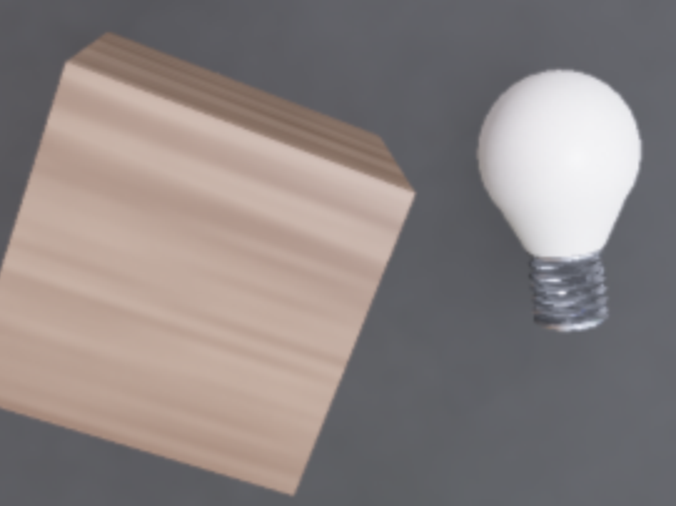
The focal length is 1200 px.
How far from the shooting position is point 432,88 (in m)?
0.19

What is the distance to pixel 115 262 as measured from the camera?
0.15 meters

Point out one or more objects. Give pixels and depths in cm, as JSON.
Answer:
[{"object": "block", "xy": [188, 265], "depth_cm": 14.7}, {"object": "bulb", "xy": [562, 185], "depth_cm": 16.8}]

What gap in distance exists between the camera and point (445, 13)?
0.18m

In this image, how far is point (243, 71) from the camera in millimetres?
185

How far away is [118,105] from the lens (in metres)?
0.14

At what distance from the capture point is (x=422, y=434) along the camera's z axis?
0.662 ft
